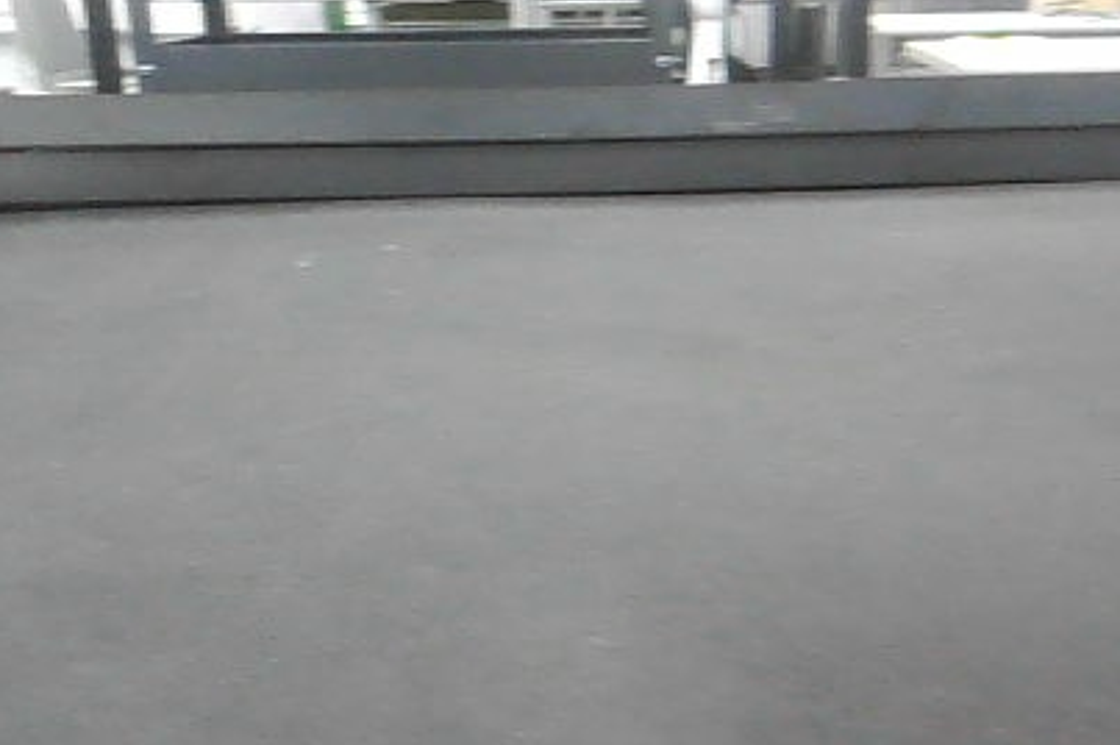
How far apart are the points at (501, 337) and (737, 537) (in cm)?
28.0
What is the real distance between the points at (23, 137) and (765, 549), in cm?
83.8
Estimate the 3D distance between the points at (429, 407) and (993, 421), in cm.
24.2
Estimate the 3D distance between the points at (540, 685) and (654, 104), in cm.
73.7
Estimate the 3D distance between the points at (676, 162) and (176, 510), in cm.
64.1
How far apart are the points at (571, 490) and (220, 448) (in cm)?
15.1
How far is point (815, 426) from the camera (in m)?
0.571
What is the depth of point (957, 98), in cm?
101.2
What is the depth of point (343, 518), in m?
0.482
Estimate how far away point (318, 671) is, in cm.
38.5
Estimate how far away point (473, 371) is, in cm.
64.9
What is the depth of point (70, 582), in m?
0.439
